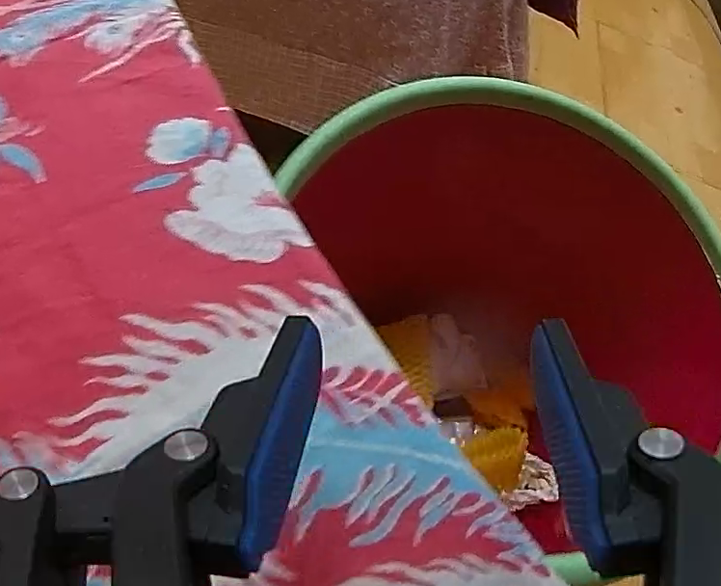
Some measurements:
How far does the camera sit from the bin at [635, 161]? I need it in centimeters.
28.8 centimeters.

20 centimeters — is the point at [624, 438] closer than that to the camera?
Yes.

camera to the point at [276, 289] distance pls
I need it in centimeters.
19.1 centimeters.

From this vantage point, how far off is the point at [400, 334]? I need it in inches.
17.0 inches.

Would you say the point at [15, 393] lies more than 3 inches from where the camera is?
Yes.

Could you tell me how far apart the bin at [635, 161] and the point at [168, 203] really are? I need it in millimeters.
236 millimeters.

